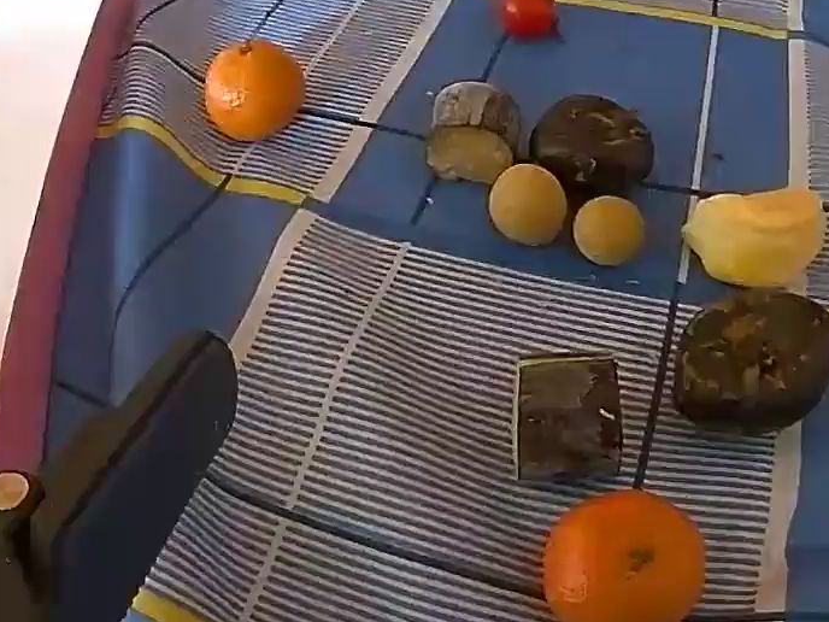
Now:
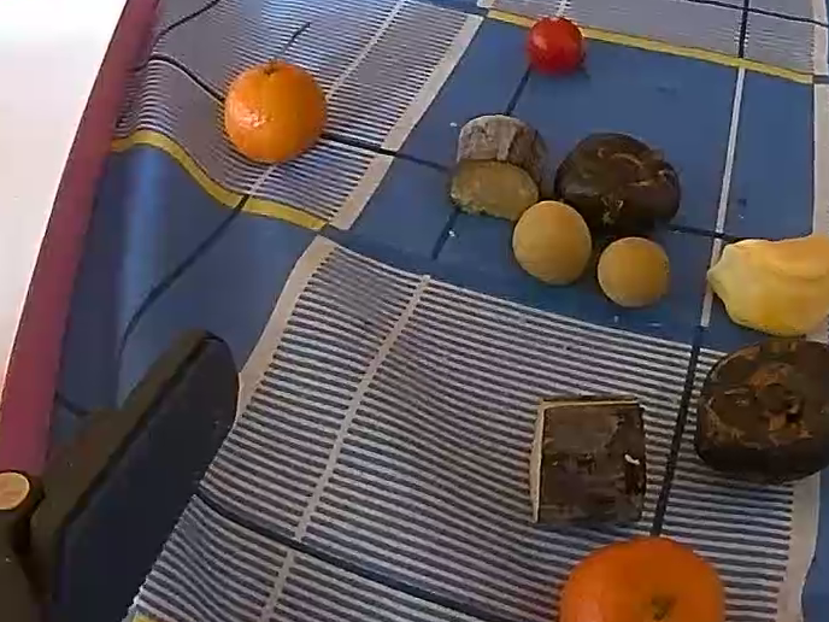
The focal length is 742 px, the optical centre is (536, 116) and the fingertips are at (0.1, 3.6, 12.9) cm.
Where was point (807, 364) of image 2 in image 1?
[783, 315]
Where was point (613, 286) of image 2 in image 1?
[589, 244]
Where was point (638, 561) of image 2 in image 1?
[616, 515]
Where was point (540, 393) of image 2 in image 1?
[518, 353]
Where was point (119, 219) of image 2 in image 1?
[107, 203]
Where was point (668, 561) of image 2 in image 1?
[646, 513]
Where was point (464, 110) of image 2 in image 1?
[439, 79]
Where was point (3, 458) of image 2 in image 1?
[1, 444]
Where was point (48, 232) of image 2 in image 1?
[38, 218]
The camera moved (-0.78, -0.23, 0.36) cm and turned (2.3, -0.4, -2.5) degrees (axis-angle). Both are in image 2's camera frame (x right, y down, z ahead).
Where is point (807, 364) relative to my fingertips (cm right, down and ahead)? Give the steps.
Match in image 1: (783, 315)
Lens distortion: too large to triangulate
Depth: about 18.9 cm
Right of the camera: about 7.6 cm
Down from the camera: about 6.9 cm
Offset = (right, down, depth) - fingertips = (7.6, 6.9, 18.9) - (0.1, 3.6, 12.9) = (7.5, 3.3, 6.0) cm
Would the fingertips close on that exact spot? no
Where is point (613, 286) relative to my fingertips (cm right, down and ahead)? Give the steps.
Match in image 1: (589, 244)
Lens distortion: small
Without the rotation = (589, 244) rotated by (-2.3, 0.4, 2.5) degrees = (588, 277)
Disparity in x = 588 - 613 = -25 px
Pixels from centre = 588 - 536 = 52 px
Depth = (focal length * move right - pixels from centre * move ahead) / disparity = (742 * (-0.78) - 52 * 0.36) / (-25) = (-578.76 - 18.72) / (-25) = -597.48 / (-25) = 23.9 cm
Right of the camera: about 2.6 cm
Down from the camera: about 5.6 cm
Offset = (right, down, depth) - fingertips = (2.6, 5.6, 23.9) - (0.1, 3.6, 12.9) = (2.5, 2.0, 11.0) cm
Would the fingertips close on that exact spot? no
